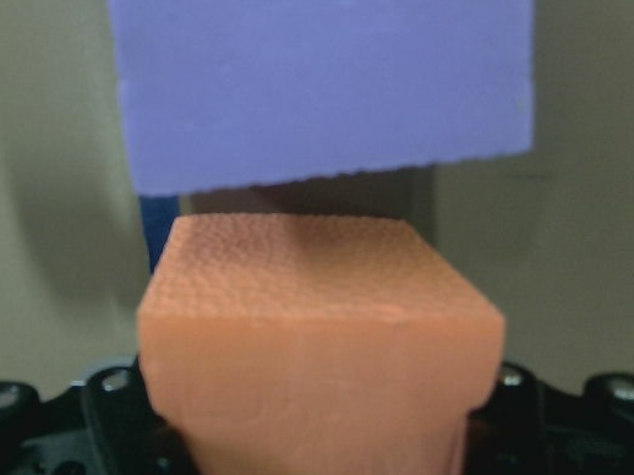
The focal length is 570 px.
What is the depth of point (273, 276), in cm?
11.3
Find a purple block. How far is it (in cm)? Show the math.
Pixel: (309, 32)
Endpoints: (115, 41), (530, 41)
Span in pixels = 530 - 115 = 415 px
Real span ~ 5.8 cm
Depth = focal length * real span / span in pixels = 570 * 5.8 / 415 = 8.0 cm
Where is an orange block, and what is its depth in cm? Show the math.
Pixel: (320, 347)
Endpoints: (141, 345), (502, 345)
Span in pixels = 502 - 141 = 361 px
Real span ~ 6.1 cm
Depth = focal length * real span / span in pixels = 570 * 6.1 / 361 = 9.6 cm
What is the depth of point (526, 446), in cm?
8.3
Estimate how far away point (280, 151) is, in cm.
8.3
